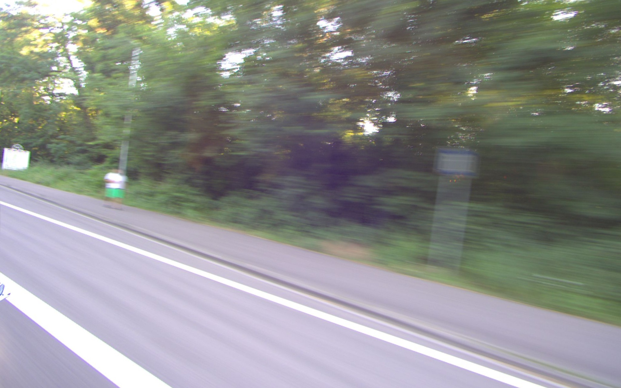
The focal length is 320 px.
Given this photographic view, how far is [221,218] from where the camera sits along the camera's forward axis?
12.7 m

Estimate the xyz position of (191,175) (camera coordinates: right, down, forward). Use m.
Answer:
(-5.70, -1.24, 15.10)

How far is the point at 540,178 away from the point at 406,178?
130 inches

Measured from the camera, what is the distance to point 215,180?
51.1ft

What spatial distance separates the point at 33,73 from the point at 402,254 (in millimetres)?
35562

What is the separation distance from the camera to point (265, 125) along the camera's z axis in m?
9.65

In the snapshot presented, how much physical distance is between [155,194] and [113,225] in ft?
25.3

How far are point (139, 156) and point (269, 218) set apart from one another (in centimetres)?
1216

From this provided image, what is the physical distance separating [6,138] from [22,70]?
14420 millimetres

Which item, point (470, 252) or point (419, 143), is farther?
point (419, 143)

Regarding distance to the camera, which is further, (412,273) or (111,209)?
(111,209)

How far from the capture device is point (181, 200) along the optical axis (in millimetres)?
15095

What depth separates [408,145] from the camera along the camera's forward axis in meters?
10.3

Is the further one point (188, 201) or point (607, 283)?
point (188, 201)

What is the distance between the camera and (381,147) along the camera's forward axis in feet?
31.6

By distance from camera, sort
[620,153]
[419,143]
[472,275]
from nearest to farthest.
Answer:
[620,153] → [472,275] → [419,143]

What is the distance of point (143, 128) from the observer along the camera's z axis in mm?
16267

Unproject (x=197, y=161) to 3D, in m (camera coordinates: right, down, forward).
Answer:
(-5.45, -1.87, 15.20)

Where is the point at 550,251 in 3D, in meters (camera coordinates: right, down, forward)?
(5.12, 1.00, 6.85)

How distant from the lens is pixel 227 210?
44.1 feet

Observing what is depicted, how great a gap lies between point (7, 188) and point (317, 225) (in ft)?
63.0

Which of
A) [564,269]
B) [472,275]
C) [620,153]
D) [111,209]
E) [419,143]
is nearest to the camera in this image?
[620,153]

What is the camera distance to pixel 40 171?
26436 mm
